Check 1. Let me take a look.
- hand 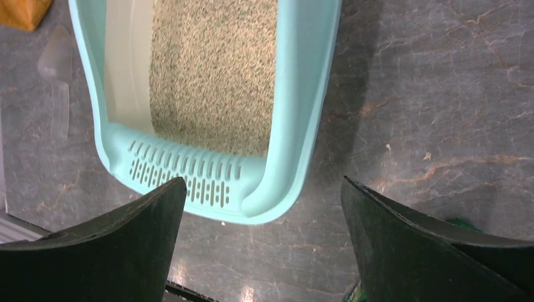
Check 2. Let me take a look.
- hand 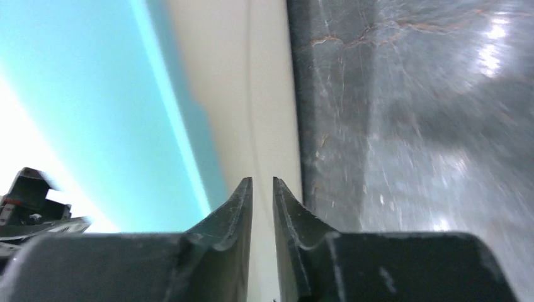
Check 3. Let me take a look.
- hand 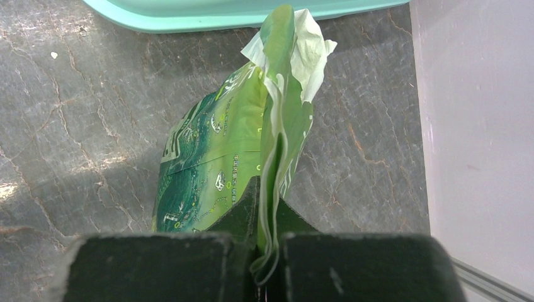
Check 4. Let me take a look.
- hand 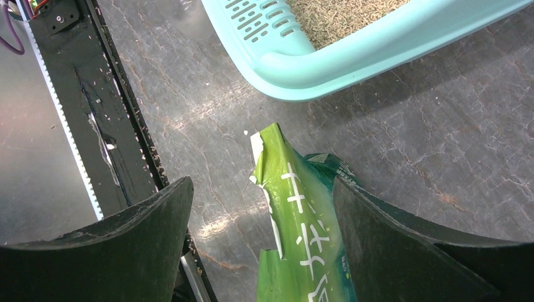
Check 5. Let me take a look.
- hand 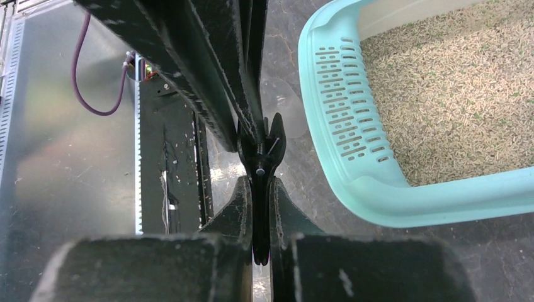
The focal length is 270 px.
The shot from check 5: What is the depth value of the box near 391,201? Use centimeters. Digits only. 28.9
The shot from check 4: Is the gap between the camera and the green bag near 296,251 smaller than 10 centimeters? No.
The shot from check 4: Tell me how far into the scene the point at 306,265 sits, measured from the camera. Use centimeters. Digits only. 20.0
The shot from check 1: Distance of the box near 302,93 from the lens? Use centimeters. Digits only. 26.8
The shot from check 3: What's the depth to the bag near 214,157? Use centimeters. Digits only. 20.9
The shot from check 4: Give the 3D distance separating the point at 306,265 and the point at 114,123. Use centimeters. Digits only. 40.7
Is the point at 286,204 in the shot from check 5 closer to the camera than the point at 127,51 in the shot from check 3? Yes.
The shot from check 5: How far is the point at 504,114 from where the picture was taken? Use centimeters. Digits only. 37.9
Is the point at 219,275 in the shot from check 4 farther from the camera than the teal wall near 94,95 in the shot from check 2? Yes.
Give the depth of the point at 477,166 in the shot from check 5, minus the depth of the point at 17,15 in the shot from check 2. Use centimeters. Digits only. 27.2
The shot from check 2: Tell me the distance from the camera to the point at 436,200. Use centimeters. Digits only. 12.8
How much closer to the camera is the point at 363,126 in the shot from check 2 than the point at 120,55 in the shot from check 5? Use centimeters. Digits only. 45.3
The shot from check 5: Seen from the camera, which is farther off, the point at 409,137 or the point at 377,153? point at 409,137
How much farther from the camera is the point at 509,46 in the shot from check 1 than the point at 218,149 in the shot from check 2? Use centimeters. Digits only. 15.5
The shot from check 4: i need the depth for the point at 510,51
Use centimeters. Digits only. 34.4
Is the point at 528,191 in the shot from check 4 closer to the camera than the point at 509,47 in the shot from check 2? No.
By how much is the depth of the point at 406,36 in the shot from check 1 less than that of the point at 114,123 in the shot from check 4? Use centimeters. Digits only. 12.2
